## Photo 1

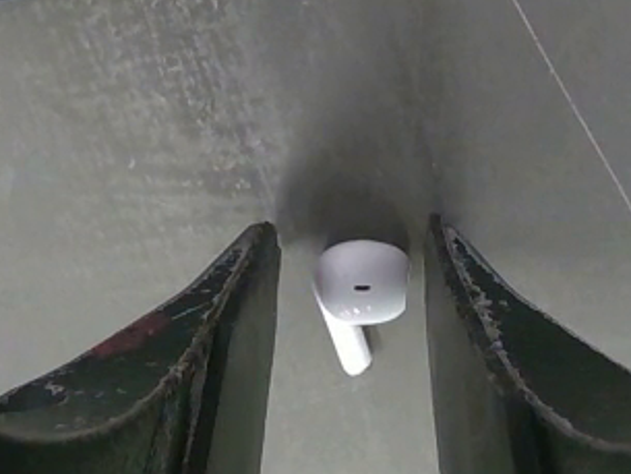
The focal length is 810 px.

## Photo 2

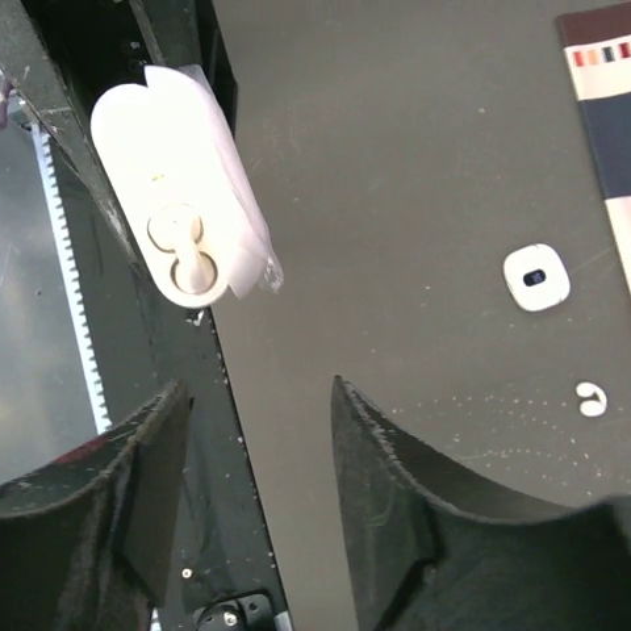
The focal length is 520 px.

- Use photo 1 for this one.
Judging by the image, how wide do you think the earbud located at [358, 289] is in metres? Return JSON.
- {"result_m": 0.015}
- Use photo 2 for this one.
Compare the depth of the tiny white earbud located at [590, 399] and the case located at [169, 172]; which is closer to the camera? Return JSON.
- {"result": "case"}
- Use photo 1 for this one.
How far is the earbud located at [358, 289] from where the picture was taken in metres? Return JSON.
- {"result_m": 0.145}
